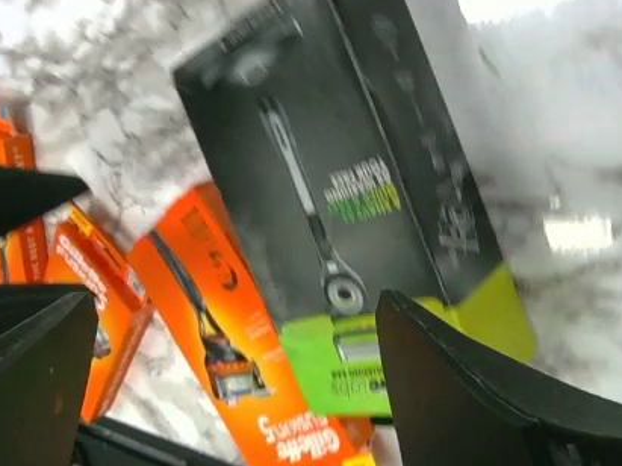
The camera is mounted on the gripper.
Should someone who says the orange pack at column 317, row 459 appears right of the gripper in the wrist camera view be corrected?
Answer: no
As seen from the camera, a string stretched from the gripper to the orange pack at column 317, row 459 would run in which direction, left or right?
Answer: right
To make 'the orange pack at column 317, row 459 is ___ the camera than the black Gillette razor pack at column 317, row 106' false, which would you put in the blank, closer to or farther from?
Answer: closer to
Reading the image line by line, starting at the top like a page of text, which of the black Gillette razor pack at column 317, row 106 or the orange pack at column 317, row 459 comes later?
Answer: the orange pack
